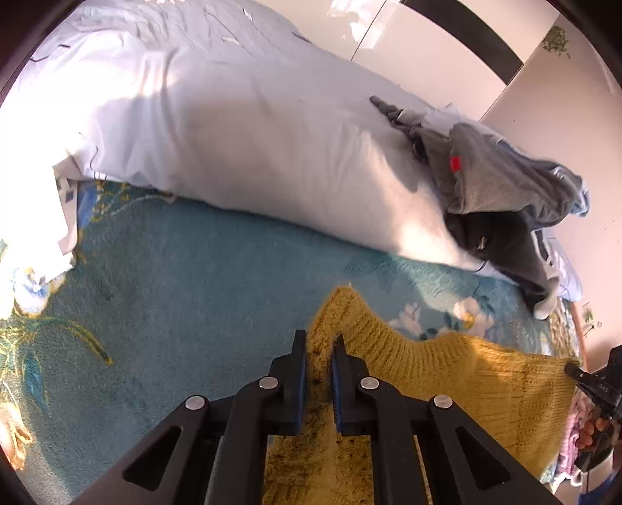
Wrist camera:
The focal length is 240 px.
estimated depth of pixel (498, 332) = 10.5 in.
pixel (445, 202) ↔ pixel (430, 258) distance = 2.7 in.
pixel (221, 128) depth = 5.7 in.
pixel (302, 115) depth = 6.9 in.
depth of pixel (445, 202) = 9.5 in.
camera range to pixel (156, 220) = 6.9 in.
